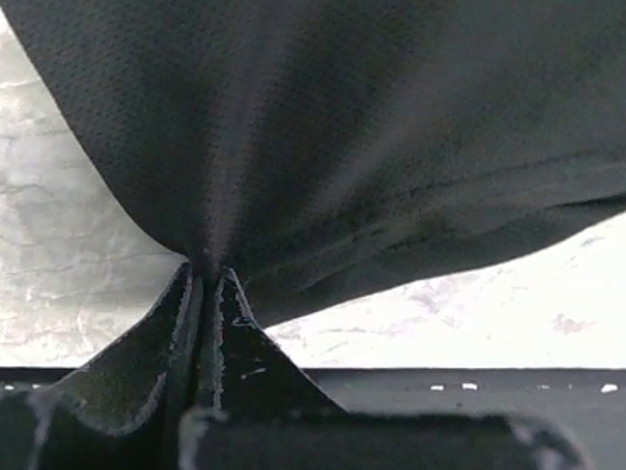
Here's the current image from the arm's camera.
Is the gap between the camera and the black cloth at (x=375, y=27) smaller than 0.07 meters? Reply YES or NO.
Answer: NO
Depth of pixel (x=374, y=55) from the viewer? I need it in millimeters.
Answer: approx. 126 millimeters
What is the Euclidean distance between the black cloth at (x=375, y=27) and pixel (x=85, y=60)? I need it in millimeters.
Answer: approx. 53 millimeters
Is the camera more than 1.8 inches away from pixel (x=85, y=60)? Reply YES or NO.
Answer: YES
